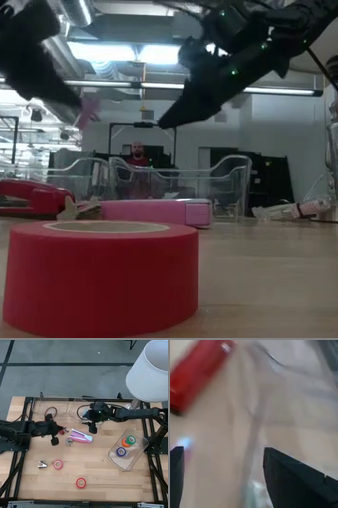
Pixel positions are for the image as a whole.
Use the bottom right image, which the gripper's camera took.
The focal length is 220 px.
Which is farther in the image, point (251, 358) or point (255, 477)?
point (251, 358)

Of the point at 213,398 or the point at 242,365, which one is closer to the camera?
the point at 213,398

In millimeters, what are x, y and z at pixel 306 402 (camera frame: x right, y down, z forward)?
(77, -33, 363)

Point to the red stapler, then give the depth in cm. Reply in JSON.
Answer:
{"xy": [197, 365], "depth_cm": 27.4}

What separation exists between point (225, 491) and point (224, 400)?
130 mm

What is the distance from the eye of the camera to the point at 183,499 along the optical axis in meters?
0.229

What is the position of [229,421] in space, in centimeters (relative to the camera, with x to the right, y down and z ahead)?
(-3.4, -0.3, 30.2)

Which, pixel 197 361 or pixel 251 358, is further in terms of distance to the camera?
pixel 251 358

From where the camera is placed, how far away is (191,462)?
0.254 metres

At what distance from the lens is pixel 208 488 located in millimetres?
245

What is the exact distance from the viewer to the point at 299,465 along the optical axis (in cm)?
9.0

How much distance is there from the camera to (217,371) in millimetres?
335

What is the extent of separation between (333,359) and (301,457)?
21.0 cm

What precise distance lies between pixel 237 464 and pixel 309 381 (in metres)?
0.201

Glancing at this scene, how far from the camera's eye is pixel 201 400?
307 millimetres

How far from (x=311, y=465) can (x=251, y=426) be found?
0.089m

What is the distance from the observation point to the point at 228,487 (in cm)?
25.3

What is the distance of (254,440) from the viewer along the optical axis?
29.8 cm
